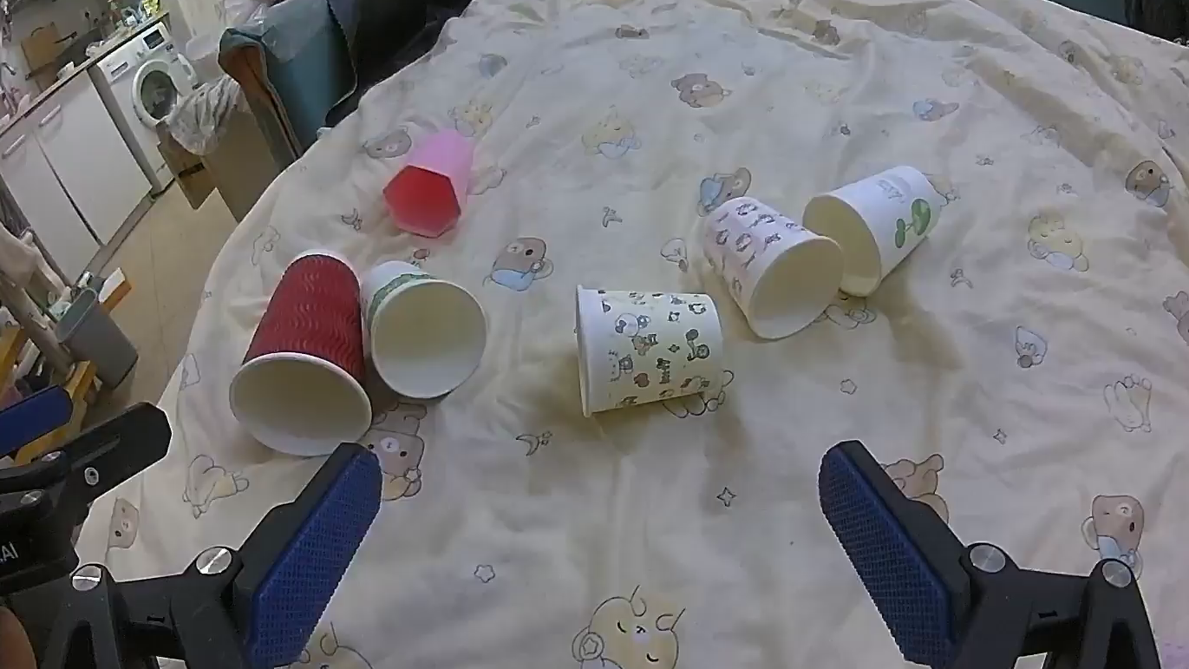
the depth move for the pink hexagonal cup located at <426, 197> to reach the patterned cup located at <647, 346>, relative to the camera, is closer
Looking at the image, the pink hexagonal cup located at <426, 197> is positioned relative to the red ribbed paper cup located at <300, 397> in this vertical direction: up.
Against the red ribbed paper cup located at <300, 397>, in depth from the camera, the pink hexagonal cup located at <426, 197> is farther.
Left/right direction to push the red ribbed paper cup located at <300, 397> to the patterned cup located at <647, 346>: right.
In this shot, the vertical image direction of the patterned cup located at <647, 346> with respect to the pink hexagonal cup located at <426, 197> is down.
